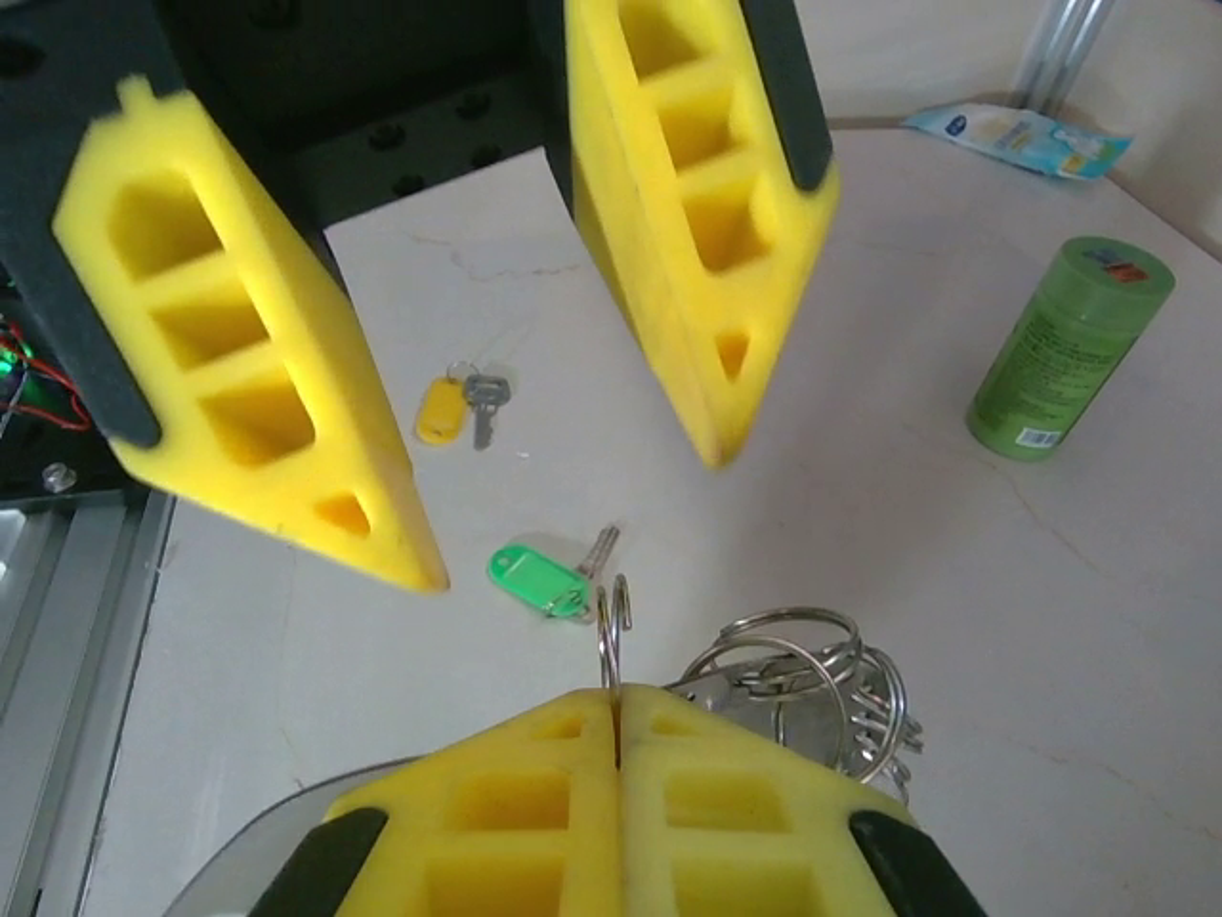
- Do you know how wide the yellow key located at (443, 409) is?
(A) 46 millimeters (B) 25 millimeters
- B
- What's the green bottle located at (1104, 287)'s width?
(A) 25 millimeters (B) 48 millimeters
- B
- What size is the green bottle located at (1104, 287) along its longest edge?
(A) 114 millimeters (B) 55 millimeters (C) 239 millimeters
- A
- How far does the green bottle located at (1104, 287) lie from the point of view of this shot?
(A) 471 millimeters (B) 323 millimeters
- B
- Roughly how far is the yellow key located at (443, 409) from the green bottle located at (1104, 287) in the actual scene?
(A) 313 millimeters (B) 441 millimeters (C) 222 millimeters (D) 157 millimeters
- A
